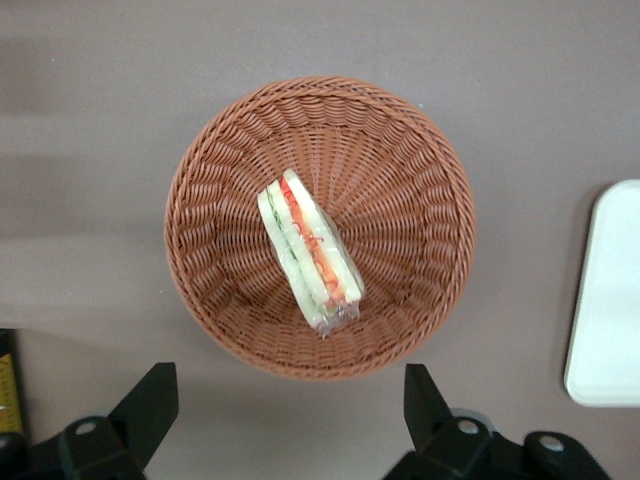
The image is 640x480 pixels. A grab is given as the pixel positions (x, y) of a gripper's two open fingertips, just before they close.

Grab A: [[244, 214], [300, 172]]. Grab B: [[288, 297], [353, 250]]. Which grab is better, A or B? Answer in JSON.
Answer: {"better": "B", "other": "off_balance"}

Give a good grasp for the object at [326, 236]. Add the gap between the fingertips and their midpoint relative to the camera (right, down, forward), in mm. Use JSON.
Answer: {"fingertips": [[279, 293], [350, 238]], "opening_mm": 76, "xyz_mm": [-7, 18, 325]}

